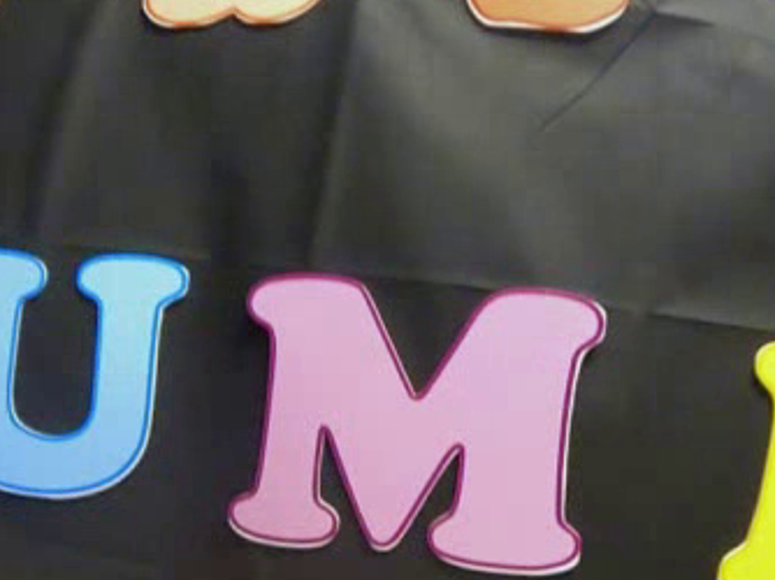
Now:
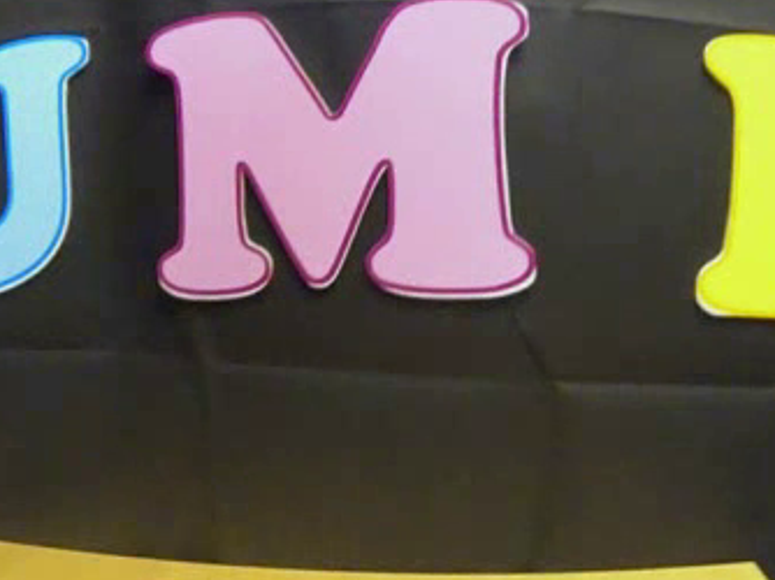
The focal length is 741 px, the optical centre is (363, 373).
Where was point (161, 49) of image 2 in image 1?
[261, 300]
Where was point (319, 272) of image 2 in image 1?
[382, 536]
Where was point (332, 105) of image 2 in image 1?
[417, 385]
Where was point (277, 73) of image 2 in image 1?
[369, 344]
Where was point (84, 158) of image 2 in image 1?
[171, 385]
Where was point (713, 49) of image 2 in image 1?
[764, 355]
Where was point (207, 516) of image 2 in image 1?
out of view
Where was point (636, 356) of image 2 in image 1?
out of view
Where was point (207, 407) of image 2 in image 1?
out of view
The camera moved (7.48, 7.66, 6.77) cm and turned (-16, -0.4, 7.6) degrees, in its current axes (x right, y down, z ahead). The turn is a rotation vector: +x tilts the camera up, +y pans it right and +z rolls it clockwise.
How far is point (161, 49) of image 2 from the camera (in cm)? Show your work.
In image 1: (261, 300)
Lens distortion: too large to triangulate
Depth ≈ 64.8 cm
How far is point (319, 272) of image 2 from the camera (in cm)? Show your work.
In image 1: (382, 536)
Lens distortion: too large to triangulate
Depth ≈ 68.4 cm
